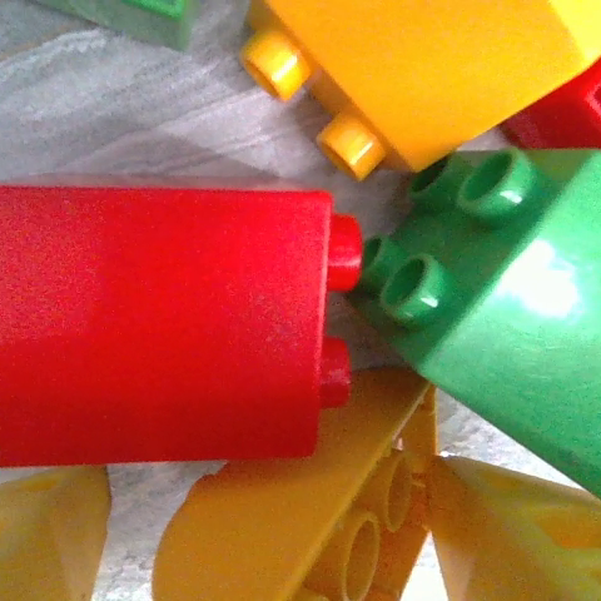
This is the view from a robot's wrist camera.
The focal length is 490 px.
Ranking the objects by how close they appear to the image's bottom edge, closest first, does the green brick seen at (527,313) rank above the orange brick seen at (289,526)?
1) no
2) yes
1
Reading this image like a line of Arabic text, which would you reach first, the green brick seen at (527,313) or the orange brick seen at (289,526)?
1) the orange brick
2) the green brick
2
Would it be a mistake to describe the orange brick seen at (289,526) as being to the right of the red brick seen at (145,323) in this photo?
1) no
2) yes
1
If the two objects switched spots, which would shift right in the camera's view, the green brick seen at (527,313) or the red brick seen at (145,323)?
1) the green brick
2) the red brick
2
